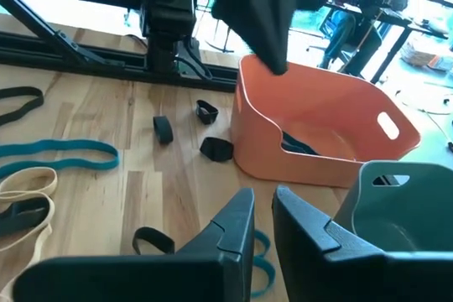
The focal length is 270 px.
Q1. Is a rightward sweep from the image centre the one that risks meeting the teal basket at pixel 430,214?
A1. yes

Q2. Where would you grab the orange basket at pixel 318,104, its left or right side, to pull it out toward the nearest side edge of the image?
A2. right

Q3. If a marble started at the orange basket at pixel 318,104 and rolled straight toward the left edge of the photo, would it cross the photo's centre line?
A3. yes

